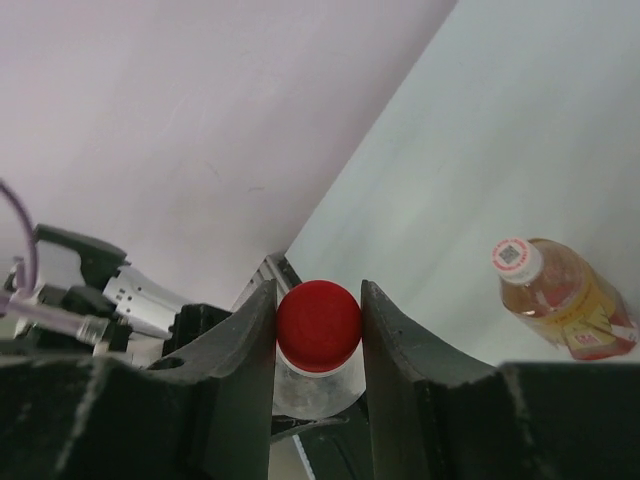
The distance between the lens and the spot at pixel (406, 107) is 29.3 inches.
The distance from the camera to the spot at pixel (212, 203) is 31.9 inches.
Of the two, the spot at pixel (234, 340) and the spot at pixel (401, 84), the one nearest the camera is the spot at pixel (234, 340).
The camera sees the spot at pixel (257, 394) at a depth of 3.7 inches.
